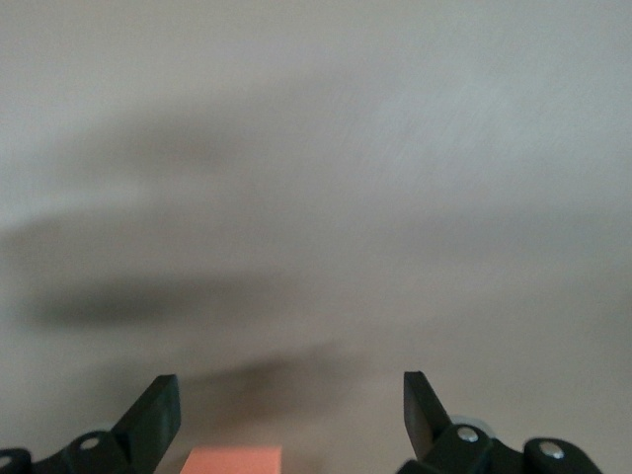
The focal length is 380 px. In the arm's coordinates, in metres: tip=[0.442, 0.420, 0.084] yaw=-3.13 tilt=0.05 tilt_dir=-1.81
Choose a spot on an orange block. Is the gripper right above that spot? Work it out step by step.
Orange block: at (204, 459)
Spot straight below the gripper: (299, 320)
Error right in the image: about -0.063 m
Error up in the image: about -0.090 m
Image right, in the arm's axes = (cos(yaw), sin(yaw)) = (cos(-3.13), sin(-3.13)) = (-1.000, -0.012)
Image up, in the arm's axes = (-sin(yaw), cos(yaw)) = (0.012, -1.000)
Move = error right * image right + error up * image up = -0.063 * (-1.000, -0.012) + (-0.090) * (0.012, -1.000) = (0.062, 0.091) m
Goal = tip + move = (0.442, 0.420) + (0.062, 0.091) = (0.504, 0.511) m
Distance to move = sqrt(0.062^2 + 0.091^2) = 0.110 m
Lined up (within 0.02 m)? 0.110 >= 0.02, so no
